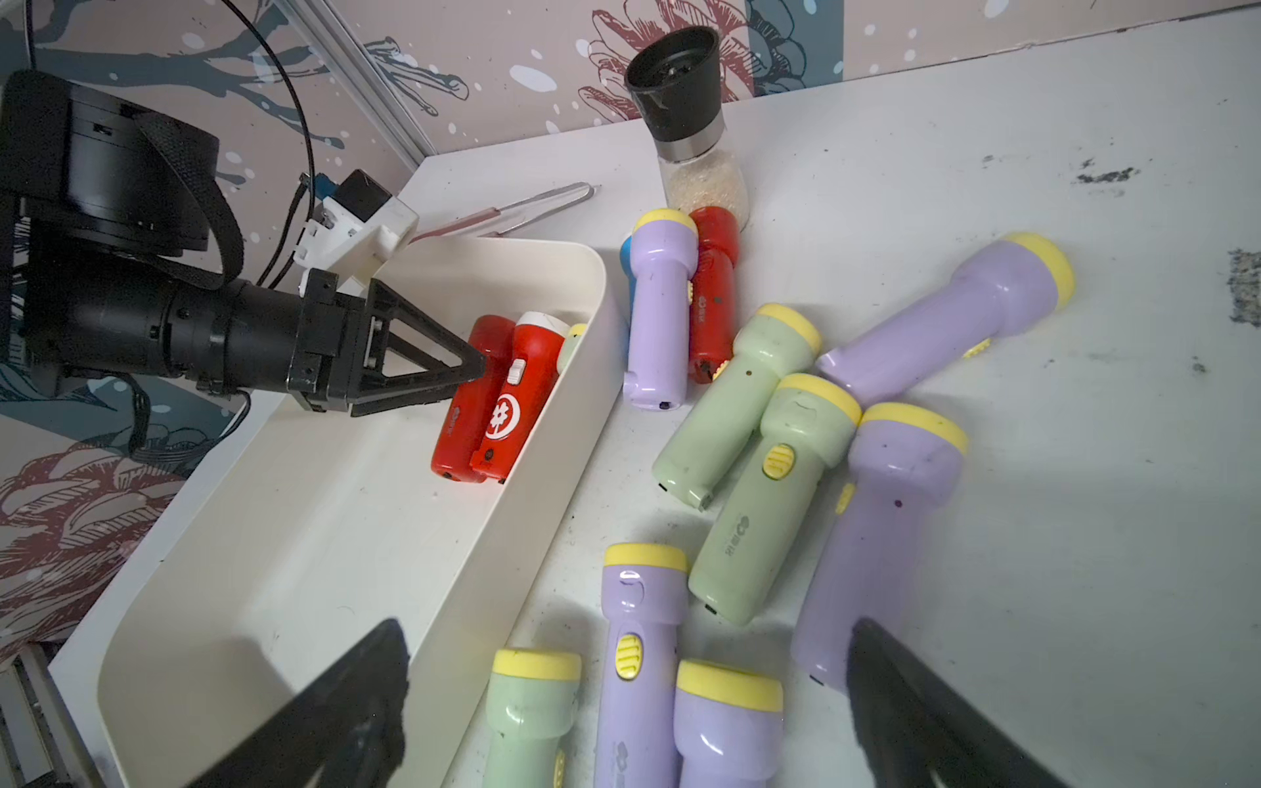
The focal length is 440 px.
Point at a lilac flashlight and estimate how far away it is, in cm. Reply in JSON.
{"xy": [645, 570], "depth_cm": 21.5}
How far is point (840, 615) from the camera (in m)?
0.185
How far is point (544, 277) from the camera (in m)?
0.361
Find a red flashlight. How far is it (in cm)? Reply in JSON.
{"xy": [540, 332], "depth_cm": 32.4}
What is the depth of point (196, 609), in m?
0.324
